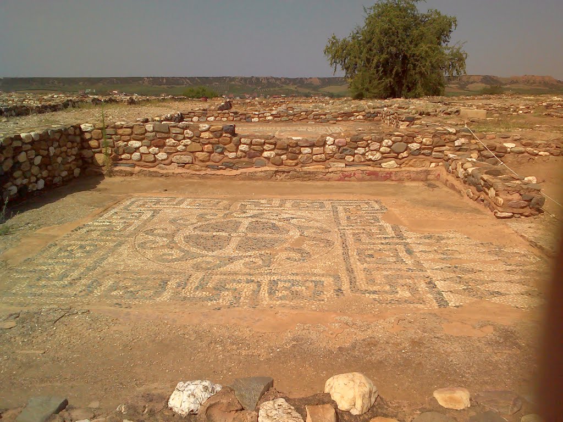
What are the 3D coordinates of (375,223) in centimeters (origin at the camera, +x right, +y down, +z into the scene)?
(123, 16, 517)

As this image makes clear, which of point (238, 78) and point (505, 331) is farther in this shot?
point (238, 78)

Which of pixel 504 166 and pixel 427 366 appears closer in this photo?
pixel 427 366

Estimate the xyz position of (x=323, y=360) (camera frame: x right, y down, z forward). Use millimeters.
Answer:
(282, 1000, 2648)

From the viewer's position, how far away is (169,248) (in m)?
4.41

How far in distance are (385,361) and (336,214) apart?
305 centimetres

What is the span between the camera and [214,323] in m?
3.07

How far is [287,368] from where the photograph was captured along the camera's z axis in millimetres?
2582

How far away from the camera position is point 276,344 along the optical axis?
281 centimetres

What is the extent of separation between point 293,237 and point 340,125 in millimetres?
11358

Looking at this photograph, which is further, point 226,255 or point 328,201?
point 328,201

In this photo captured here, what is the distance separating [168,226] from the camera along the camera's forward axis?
5.04 m

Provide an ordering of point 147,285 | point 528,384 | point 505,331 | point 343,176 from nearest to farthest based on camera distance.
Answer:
point 528,384 < point 505,331 < point 147,285 < point 343,176

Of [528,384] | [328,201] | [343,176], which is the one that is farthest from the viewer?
[343,176]

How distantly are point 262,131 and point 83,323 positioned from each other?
10941 millimetres

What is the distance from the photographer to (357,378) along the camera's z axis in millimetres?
2252

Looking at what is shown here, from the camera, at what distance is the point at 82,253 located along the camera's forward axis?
4.23 metres

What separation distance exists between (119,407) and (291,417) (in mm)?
949

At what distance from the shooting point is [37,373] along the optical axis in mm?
2533

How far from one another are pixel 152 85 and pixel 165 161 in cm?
5573

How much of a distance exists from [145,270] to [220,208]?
2.02 metres

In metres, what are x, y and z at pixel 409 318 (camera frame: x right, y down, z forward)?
(1.01, 0.84, 3.10)

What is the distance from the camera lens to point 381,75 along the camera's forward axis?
2472 centimetres
